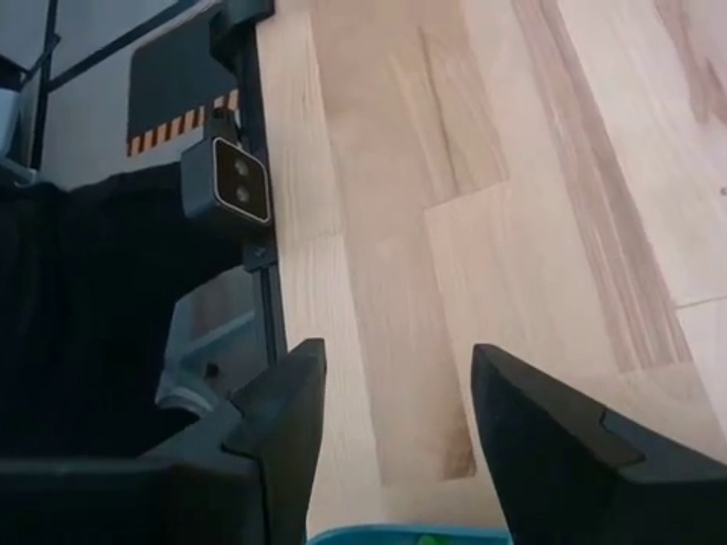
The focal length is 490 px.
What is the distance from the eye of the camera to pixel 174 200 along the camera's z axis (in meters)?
0.694

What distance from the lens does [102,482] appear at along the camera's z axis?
1.34 inches

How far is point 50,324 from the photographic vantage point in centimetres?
61.1

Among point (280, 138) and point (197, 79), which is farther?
point (197, 79)

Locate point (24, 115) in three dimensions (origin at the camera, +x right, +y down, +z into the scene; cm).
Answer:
(-147.2, -68.2, 209.2)

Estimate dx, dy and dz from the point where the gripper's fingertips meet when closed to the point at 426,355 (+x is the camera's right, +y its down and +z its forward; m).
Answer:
(0.022, 0.021, 0.129)

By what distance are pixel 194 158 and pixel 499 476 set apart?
9.30 inches

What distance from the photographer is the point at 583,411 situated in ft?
0.241

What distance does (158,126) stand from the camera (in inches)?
66.07

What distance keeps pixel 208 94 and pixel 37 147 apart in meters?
0.926

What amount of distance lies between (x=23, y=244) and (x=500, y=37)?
2.081 ft

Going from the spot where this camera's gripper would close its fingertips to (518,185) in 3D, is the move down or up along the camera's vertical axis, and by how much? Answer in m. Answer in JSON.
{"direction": "up", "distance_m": 0.062}

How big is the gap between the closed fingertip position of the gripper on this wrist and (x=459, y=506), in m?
0.138

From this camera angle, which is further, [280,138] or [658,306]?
[280,138]

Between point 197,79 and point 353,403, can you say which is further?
point 197,79

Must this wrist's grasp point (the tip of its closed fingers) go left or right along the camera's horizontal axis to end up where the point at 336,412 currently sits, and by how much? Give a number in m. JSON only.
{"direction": "left", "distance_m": 0.022}

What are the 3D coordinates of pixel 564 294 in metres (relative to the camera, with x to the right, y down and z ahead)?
(0.089, 0.010, 0.219)

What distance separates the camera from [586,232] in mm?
221

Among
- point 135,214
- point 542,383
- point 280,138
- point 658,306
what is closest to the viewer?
point 542,383

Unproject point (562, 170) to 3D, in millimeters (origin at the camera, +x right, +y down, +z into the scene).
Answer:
(94, -48, 233)

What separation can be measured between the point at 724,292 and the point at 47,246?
72.9cm

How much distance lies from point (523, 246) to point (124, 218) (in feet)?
2.005

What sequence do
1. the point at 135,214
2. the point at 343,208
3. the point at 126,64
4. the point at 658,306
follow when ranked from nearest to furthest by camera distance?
the point at 658,306 < the point at 343,208 < the point at 135,214 < the point at 126,64

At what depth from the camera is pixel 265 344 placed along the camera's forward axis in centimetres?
27.9

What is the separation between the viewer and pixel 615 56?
23.6 cm

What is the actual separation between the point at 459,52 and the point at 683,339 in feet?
0.607

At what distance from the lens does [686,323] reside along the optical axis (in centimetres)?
19.6
